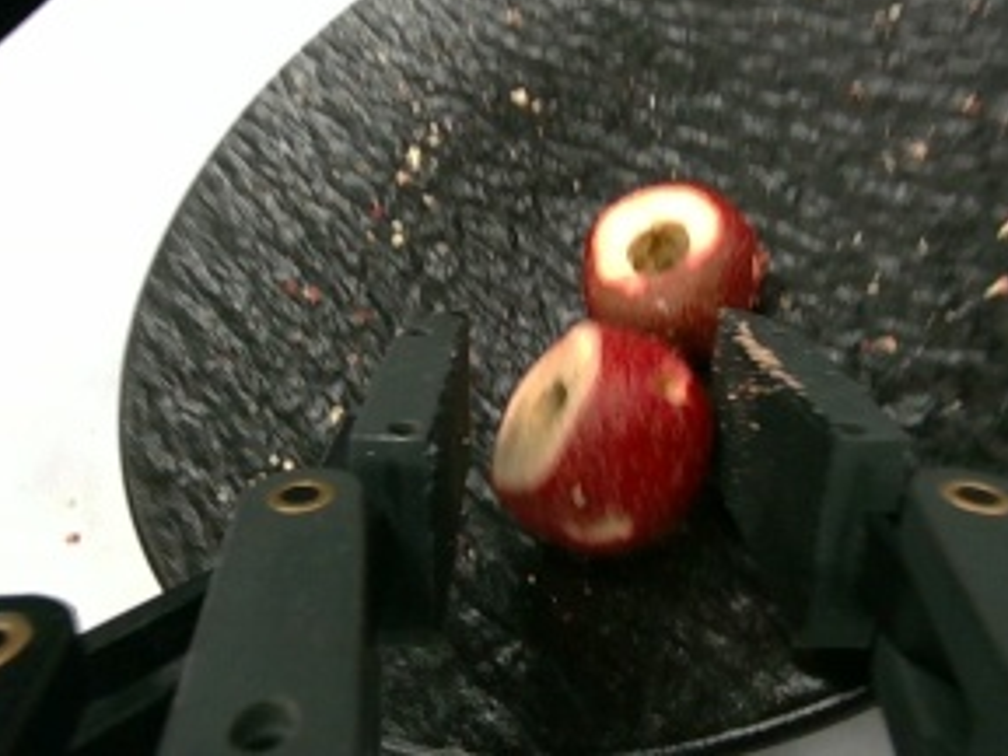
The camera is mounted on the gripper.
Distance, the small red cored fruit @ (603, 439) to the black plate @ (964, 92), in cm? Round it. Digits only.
9
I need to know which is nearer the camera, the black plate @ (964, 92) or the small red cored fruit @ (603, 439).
small red cored fruit
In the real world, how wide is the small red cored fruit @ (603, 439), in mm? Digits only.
25
